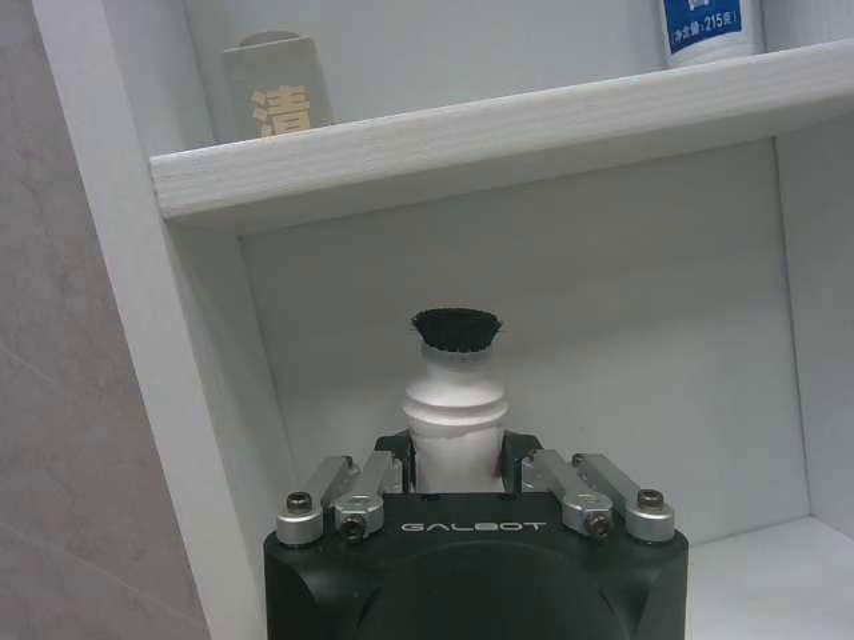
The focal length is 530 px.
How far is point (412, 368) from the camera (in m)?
0.244
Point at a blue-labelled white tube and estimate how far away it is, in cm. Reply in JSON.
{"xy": [710, 30], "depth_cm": 21.9}
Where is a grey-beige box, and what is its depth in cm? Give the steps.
Location: (276, 83)
Edge pixels: (229, 90), (322, 74)
Span in pixels = √((322 - 229)² + (90 - 74)²) = 94 px
True span ≈ 3.2 cm
Depth = focal length · true span / span in pixels = 530 · 3.2 / 94 = 18.0 cm
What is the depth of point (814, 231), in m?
0.239
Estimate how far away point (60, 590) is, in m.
0.249
